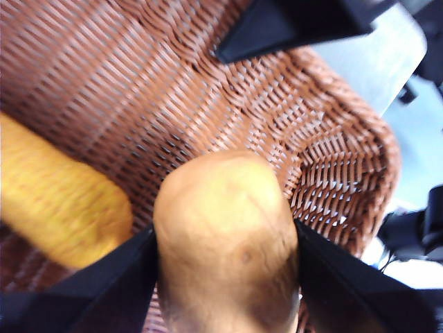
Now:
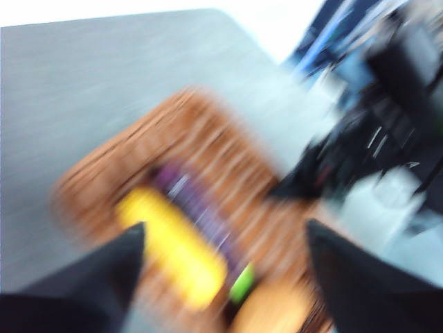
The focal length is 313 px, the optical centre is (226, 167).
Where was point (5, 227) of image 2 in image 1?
out of view
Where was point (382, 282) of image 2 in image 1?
on the gripper
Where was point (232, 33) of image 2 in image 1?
out of view
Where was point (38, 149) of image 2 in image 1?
out of view
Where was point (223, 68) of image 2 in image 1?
out of view
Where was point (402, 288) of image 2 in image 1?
on the gripper
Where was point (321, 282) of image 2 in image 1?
on the gripper
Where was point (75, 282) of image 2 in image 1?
on the gripper
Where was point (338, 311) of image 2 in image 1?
on the gripper
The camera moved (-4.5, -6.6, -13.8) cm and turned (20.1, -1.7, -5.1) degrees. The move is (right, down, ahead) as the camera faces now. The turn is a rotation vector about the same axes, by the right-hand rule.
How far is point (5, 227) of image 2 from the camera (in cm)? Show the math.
Same point in image 1: out of view, so can't triangulate
Depth by eye: about 41.8 cm
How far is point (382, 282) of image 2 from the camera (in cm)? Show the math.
Same point in image 1: it moves with the camera, so can't triangulate
Depth by eye: about 8.2 cm
